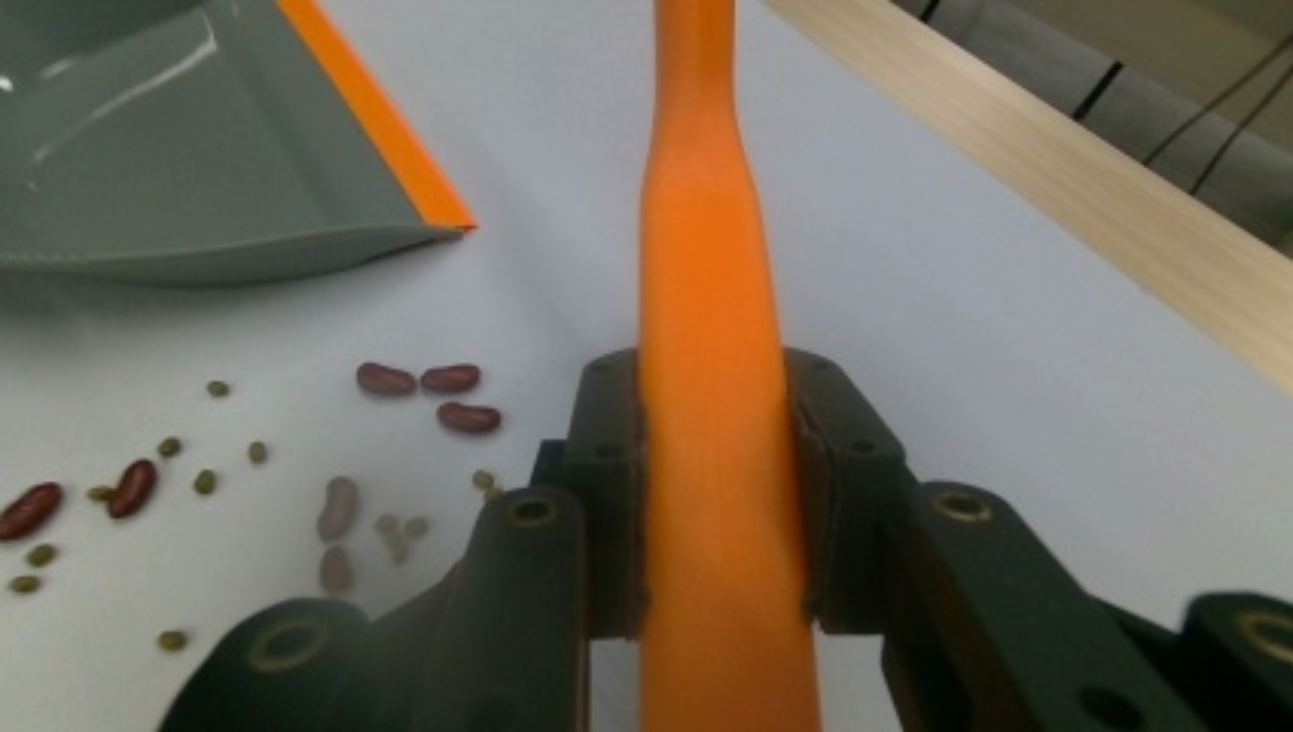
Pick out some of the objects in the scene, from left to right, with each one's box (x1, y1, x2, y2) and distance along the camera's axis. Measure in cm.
1. gray dustpan: [0, 0, 470, 284]; 22.8 cm
2. red kidney bean: [107, 458, 159, 518]; 16.1 cm
3. red kidney bean: [317, 476, 360, 543]; 16.4 cm
4. red kidney bean: [317, 546, 354, 595]; 15.5 cm
5. red kidney bean: [357, 363, 418, 393]; 18.3 cm
6. red kidney bean: [421, 363, 482, 393]; 18.4 cm
7. red kidney bean: [436, 403, 503, 433]; 17.8 cm

